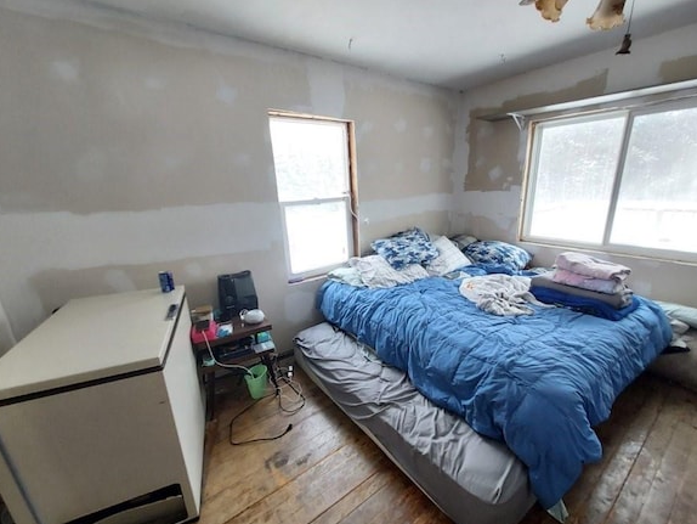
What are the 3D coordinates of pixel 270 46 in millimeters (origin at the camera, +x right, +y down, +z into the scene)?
(-548, -1520, 2181)

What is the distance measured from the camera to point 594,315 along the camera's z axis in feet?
5.72

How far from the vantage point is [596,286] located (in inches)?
70.8

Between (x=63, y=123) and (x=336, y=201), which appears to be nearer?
(x=63, y=123)

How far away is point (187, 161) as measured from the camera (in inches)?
78.1

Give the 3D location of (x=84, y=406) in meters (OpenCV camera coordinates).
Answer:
(-0.88, 0.48, 1.02)

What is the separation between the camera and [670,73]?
2056 millimetres

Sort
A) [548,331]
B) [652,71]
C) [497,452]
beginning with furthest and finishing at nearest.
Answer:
[652,71]
[548,331]
[497,452]

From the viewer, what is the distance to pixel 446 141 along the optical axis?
133 inches

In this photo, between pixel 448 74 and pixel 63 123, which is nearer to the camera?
pixel 63 123

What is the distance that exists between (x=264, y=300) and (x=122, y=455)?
137cm

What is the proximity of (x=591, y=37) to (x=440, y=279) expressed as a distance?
6.75 feet

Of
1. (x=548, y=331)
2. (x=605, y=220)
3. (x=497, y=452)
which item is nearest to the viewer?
(x=497, y=452)

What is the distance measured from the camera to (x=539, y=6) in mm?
1134

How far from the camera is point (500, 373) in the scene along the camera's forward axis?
4.14 feet

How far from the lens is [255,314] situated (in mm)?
1983

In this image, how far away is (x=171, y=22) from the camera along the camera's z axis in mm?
1860

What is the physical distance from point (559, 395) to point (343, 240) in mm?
2091

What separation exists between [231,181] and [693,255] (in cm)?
347

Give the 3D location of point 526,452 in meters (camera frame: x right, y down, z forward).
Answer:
(0.68, 0.73, 1.09)

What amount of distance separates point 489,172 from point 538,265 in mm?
1123

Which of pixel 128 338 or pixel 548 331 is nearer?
pixel 128 338

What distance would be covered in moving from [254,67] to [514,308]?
2.38 metres
